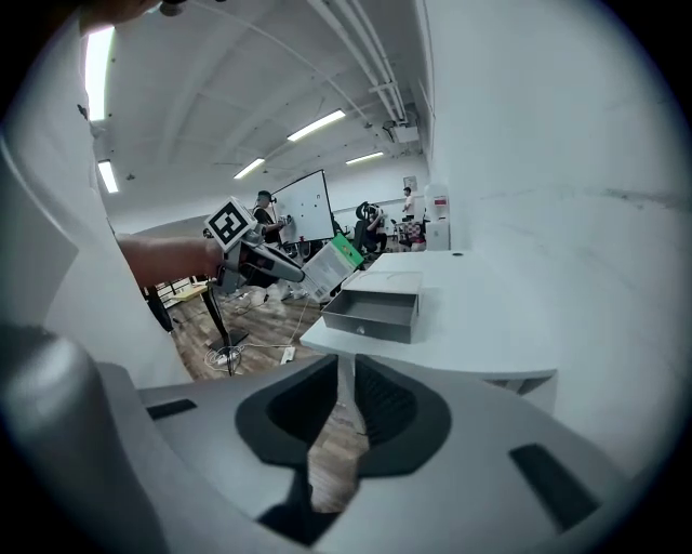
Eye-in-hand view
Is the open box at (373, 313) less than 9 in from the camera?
No.
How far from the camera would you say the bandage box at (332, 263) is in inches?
12.1 in.
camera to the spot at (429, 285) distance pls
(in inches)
22.8 in.
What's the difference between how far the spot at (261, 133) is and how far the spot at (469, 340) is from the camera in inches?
98.2 in.
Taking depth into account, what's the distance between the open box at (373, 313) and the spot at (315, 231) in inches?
76.5 in.
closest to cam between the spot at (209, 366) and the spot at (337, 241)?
The spot at (337, 241).
